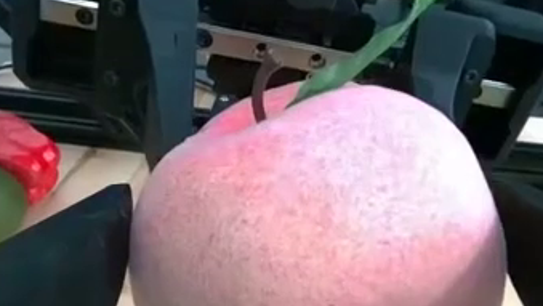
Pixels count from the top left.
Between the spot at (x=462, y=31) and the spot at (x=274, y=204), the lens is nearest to the spot at (x=274, y=204).
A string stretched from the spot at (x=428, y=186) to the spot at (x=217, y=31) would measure 9.7 centimeters.
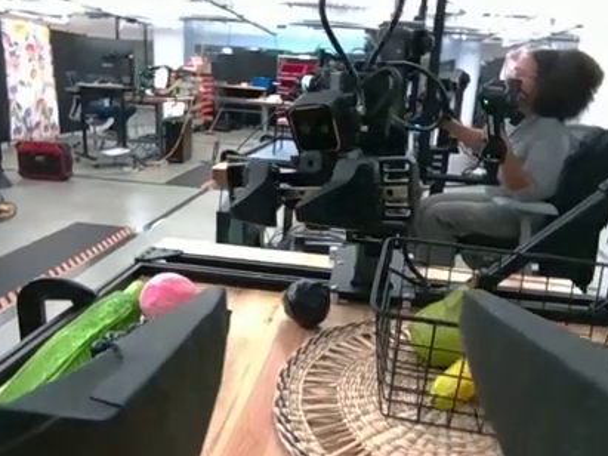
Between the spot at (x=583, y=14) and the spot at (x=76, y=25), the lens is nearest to the spot at (x=583, y=14).
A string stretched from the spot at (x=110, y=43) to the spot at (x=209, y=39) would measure 108.7 centimeters.
